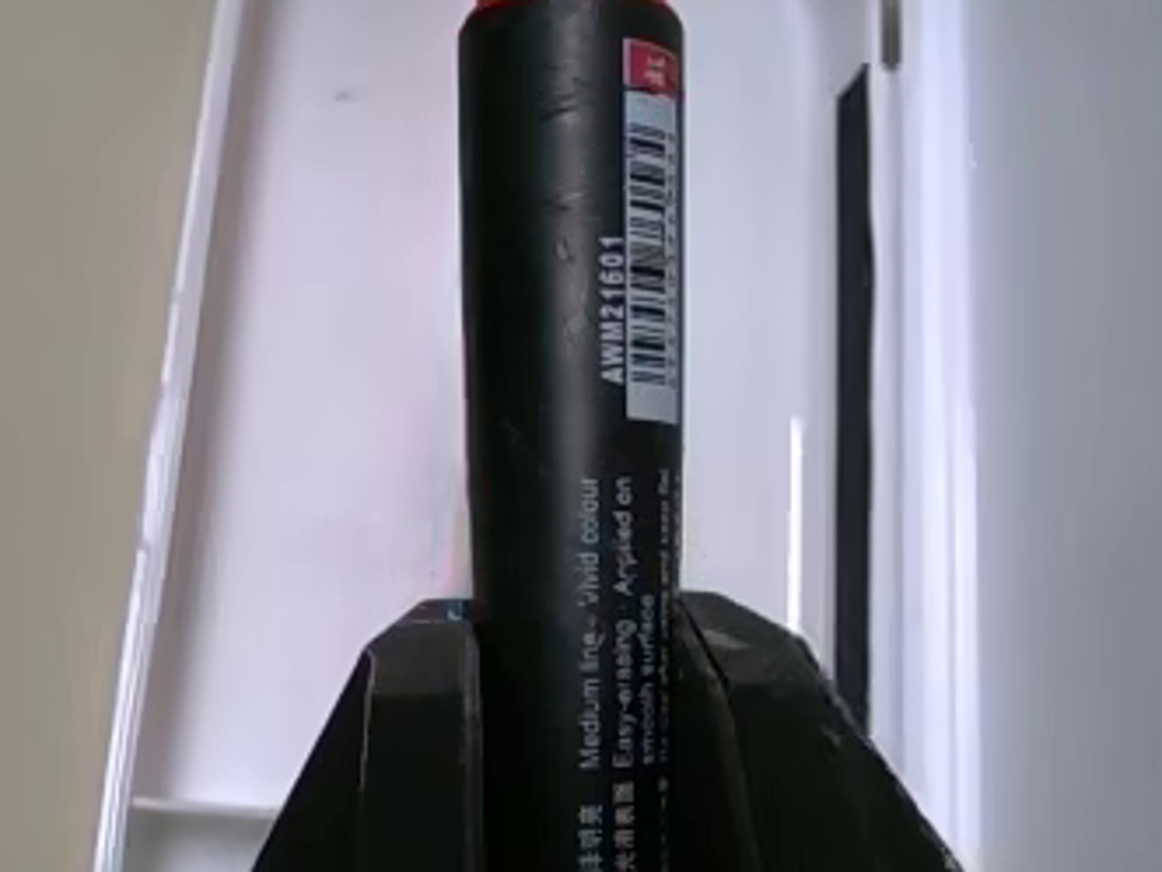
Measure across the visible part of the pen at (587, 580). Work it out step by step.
Actual span ≈ 1.6 cm
Opposite edges: (473, 583), (676, 579)
Span in the image = √((676 - 473)² + (583 - 579)²) = 203 px
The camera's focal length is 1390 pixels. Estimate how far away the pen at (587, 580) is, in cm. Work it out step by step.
Depth = focal length × actual span / span in the image = 1390 × 1.6 / 203 = 11.0 cm
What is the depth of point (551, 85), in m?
0.11
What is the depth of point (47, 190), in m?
0.17
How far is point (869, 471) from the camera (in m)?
0.17
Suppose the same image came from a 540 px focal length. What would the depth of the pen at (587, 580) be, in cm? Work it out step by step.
Depth = focal length × actual span / span in the image = 540 × 1.6 / 203 = 4.3 cm
